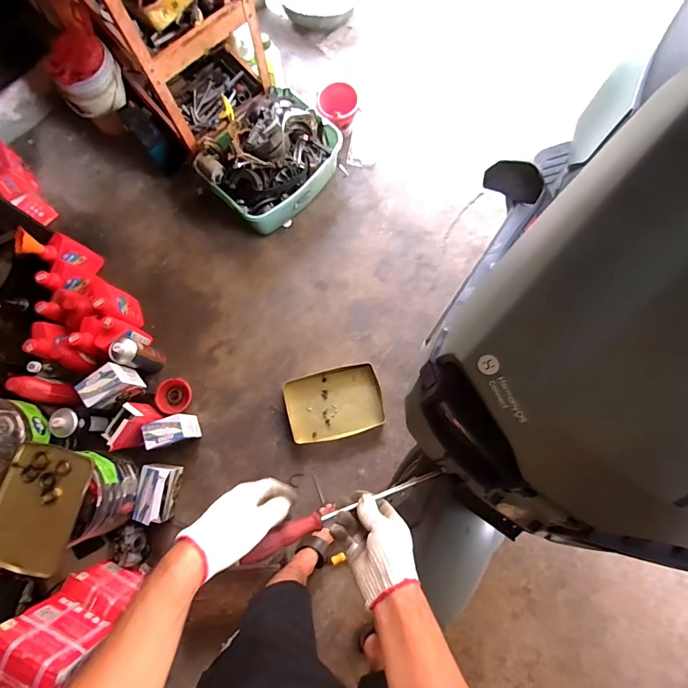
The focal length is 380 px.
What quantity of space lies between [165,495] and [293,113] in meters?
1.305

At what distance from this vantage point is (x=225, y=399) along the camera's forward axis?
4.383 ft

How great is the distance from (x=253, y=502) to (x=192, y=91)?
156.2 cm

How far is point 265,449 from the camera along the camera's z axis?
4.192 feet

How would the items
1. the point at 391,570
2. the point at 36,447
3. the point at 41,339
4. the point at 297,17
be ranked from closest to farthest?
1. the point at 391,570
2. the point at 36,447
3. the point at 41,339
4. the point at 297,17

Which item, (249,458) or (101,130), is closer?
(249,458)

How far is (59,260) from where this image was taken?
1.272m

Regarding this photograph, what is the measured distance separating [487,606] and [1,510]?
1.435 metres

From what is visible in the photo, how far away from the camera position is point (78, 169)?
1587mm

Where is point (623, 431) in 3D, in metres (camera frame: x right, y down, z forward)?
(0.256, 0.083, 0.365)

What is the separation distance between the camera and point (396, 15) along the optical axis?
1728 mm

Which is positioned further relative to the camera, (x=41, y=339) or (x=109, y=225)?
(x=109, y=225)

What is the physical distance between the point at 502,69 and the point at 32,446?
2.032 metres

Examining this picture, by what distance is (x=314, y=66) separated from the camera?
5.558ft

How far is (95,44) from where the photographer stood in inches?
52.76

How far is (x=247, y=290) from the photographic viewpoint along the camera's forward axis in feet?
4.653

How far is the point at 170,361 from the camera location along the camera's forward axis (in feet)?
4.494

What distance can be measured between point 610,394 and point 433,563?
42.4cm

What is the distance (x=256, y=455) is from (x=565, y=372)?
3.572ft

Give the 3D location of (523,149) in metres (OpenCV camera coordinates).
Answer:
(0.637, -0.688, 1.464)

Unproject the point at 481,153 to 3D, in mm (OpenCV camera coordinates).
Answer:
(504, -698, 1510)

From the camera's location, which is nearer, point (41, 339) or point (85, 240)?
point (41, 339)

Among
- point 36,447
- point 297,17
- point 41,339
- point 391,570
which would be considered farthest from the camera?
point 297,17
